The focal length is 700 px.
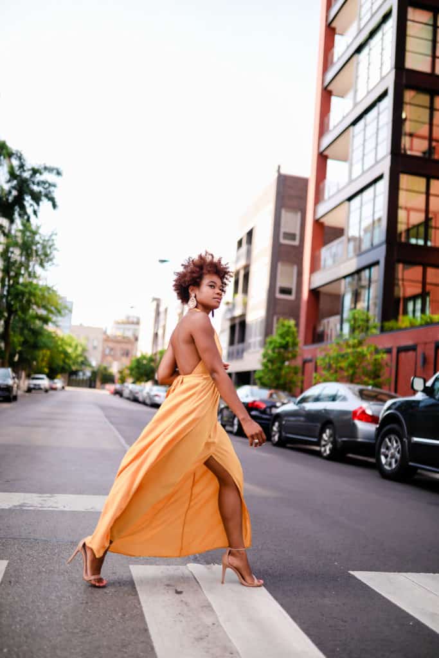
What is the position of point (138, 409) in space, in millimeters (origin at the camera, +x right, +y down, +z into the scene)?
(-3992, 3976, 34344)

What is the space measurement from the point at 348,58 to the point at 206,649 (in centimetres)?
3114

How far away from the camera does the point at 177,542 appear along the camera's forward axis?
145 inches

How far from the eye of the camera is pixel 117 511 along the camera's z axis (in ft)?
11.3

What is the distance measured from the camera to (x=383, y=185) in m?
25.6

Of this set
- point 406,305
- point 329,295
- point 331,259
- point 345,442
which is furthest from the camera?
point 329,295

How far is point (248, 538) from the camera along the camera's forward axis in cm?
382

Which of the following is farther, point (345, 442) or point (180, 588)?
point (345, 442)

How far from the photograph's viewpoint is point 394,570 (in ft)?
14.9

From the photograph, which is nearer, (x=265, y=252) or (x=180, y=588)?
(x=180, y=588)

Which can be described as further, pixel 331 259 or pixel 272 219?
pixel 272 219

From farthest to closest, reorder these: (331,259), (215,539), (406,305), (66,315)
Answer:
1. (66,315)
2. (331,259)
3. (406,305)
4. (215,539)

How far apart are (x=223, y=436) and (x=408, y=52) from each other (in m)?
25.8

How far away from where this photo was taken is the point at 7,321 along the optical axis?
4719 cm

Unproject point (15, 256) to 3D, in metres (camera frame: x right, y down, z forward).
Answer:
(-13.80, -4.88, 47.03)

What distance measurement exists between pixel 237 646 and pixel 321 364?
19.2m

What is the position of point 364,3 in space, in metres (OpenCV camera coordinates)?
(6.25, -14.06, 30.09)

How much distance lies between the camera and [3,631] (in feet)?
9.59

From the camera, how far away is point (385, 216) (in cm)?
2489

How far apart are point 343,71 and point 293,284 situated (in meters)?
14.3

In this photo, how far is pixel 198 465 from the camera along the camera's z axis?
12.1 feet

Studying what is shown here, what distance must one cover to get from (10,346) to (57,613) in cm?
5060

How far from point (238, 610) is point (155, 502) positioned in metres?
0.66
